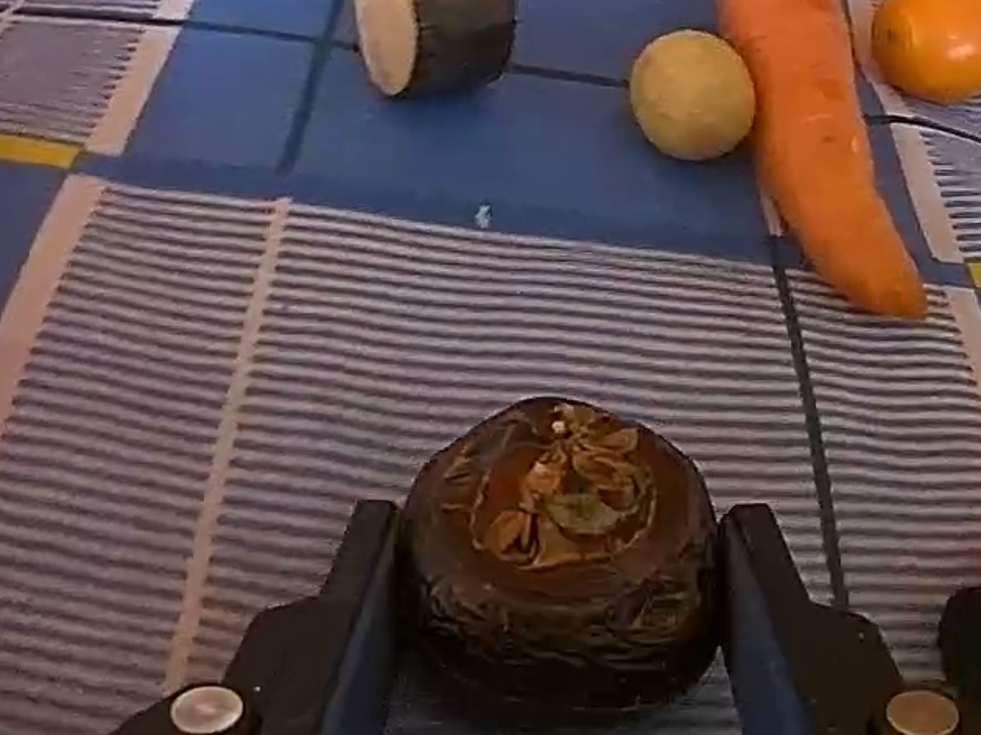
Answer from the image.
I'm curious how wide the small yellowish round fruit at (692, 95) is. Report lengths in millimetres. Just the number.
25
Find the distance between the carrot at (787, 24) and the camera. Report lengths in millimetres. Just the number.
199
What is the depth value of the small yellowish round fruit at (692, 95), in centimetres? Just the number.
18.6
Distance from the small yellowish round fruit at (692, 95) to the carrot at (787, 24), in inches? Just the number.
1.3
